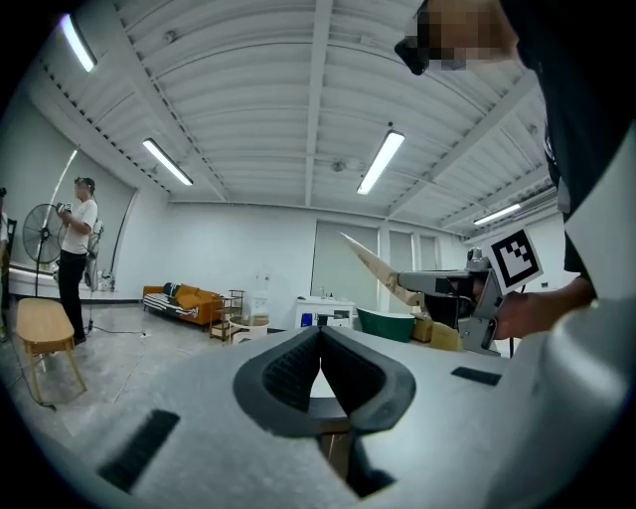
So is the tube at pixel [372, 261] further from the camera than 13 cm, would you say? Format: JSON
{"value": true}

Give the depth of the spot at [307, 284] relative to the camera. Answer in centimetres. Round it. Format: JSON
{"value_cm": 321}

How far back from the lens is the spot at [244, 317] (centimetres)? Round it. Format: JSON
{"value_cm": 204}

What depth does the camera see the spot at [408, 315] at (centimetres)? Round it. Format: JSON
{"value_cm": 287}

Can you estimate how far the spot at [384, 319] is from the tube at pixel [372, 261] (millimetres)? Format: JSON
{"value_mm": 2755}

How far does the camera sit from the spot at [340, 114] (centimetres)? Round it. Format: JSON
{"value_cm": 140}

